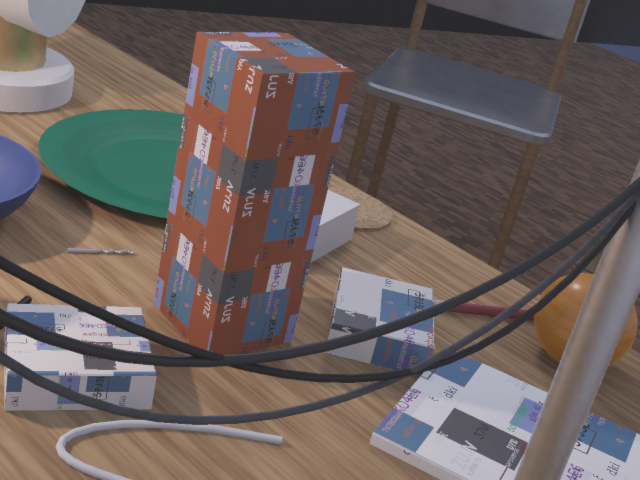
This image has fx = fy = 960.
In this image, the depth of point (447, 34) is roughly 188.7 inches.
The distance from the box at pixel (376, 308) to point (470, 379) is 3.4 inches.
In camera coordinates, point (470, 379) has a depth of 26.9 inches.
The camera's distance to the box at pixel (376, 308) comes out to 27.9 inches.
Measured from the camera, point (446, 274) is 33.2 inches away.
